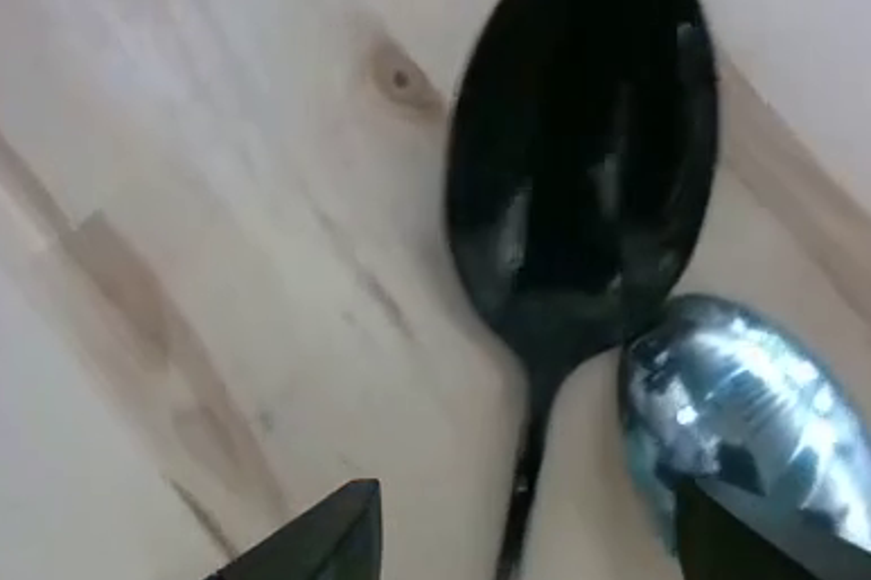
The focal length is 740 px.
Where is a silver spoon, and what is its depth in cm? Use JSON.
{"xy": [750, 432], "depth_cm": 13.0}
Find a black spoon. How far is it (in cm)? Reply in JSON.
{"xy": [574, 150], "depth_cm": 12.5}
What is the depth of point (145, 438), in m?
0.150
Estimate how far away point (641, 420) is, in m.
0.136
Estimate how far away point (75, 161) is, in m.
0.147
